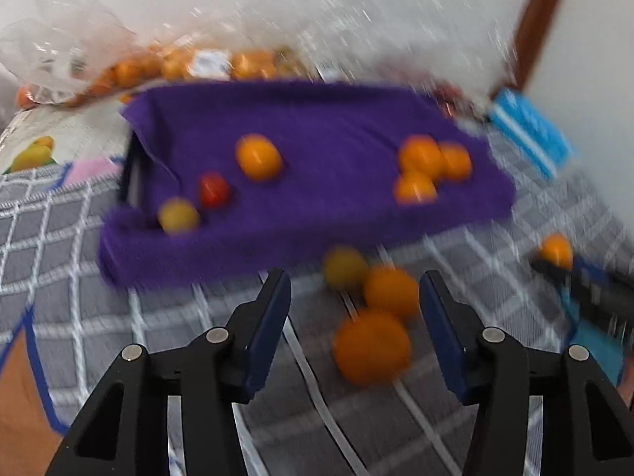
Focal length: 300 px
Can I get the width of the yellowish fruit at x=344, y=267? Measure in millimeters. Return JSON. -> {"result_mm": 27}
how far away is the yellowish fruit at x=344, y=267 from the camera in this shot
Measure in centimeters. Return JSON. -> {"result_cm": 17.2}
